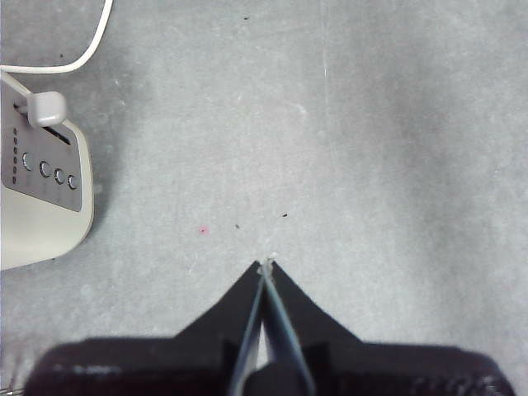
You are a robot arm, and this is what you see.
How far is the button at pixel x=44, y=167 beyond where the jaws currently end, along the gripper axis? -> around 17.6 cm
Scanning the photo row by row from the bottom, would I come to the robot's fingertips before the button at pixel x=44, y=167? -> yes
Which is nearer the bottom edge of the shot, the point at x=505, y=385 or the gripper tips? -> the point at x=505, y=385
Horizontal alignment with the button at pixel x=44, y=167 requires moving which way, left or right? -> left
